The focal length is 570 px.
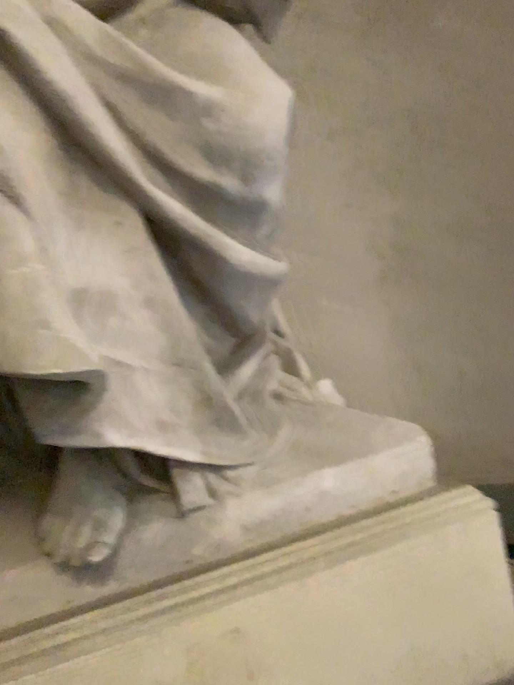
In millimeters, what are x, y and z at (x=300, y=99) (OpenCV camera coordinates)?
(176, -1016, 2408)

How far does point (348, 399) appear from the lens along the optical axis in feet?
8.01

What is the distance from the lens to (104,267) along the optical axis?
3.64 ft

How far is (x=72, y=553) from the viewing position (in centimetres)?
120

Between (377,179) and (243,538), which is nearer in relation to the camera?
(243,538)

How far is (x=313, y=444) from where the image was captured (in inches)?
60.9

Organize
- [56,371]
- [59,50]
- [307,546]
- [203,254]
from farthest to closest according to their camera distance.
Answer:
[307,546], [203,254], [59,50], [56,371]

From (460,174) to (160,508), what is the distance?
1.68 m

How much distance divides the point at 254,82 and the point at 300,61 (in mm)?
1312

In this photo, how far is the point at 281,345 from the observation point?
6.83 ft

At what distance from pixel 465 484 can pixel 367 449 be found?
0.84m

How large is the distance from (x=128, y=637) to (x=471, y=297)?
1.72 meters

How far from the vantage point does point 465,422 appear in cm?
232

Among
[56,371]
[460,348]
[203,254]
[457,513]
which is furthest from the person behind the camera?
[460,348]

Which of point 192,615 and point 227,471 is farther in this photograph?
point 227,471

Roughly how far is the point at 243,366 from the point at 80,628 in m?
0.80

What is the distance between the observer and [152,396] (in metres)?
1.22

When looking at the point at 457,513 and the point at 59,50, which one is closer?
the point at 59,50

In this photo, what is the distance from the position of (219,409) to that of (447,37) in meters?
1.73

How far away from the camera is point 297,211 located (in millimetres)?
2418

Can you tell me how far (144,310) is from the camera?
1.17 metres

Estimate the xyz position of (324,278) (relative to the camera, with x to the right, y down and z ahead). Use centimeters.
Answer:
(28, -26, 242)

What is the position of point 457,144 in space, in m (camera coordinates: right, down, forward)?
(0.76, -0.75, 2.19)
